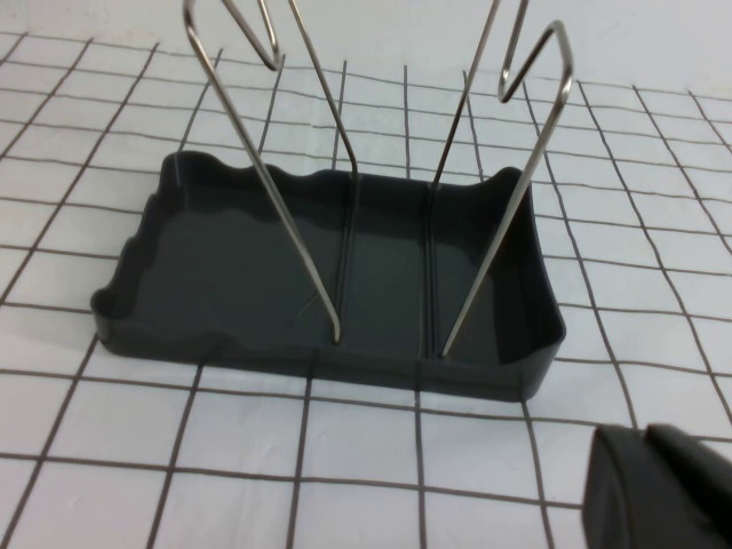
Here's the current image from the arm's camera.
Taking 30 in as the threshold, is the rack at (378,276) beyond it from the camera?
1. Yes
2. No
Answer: 2
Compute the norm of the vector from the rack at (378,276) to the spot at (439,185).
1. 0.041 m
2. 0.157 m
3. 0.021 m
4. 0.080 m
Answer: 4
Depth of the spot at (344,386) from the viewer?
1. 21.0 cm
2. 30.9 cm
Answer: 2
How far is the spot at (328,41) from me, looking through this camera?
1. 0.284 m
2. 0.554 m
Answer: 2
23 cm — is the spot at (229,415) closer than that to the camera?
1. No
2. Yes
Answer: 1
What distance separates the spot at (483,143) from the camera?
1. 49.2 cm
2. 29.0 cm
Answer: 1
